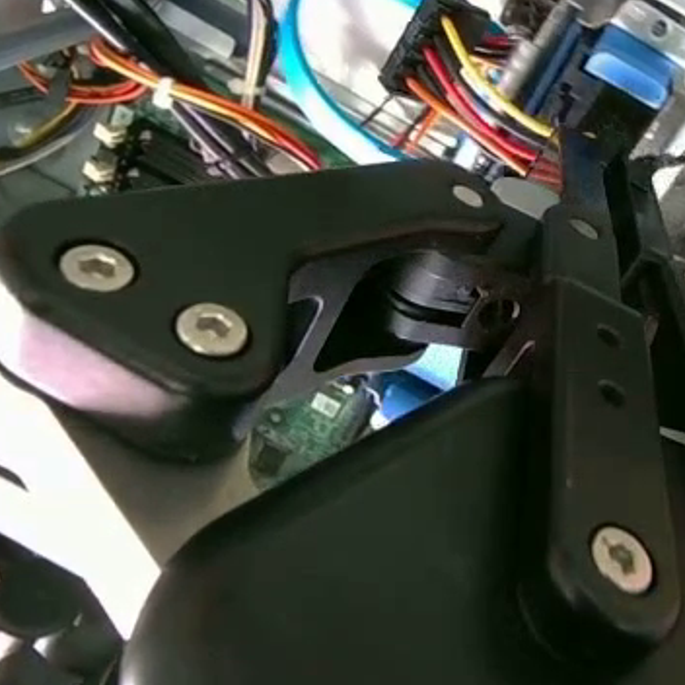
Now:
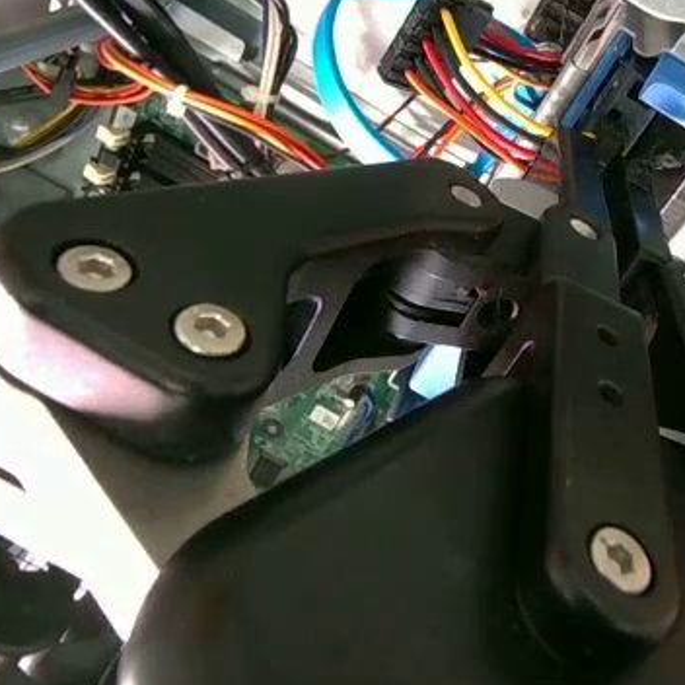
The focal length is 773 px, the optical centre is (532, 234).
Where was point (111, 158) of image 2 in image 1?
[109, 155]
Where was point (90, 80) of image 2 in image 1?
[87, 80]
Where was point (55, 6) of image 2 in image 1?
[48, 8]
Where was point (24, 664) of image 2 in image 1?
[39, 646]
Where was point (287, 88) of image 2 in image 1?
[271, 79]
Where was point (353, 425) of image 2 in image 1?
[353, 411]
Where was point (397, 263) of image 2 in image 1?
on the gripper
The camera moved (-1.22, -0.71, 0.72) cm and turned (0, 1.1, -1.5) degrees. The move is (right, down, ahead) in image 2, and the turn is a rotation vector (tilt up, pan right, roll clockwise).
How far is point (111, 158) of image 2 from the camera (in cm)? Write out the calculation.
Match in image 1: (109, 155)
Lens distortion: small
Without the rotation = (109, 155) rotated by (0, -1.1, 1.5) degrees = (92, 143)
Parallax in x = 92 - 111 = -19 px
Pixels from centre = 92 - 532 = -440 px
Depth = (focal length * move right - pixels from centre * move ahead) / parallax = (773 * (-1.22) - (-440) * 0.72) / (-19) = (-943.06 - (-316.8)) / (-19) = -626.26 / (-19) = 33.0 cm
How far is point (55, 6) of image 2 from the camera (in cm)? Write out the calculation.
Match in image 1: (48, 8)
Lens distortion: too large to triangulate
Depth ~ 26.1 cm
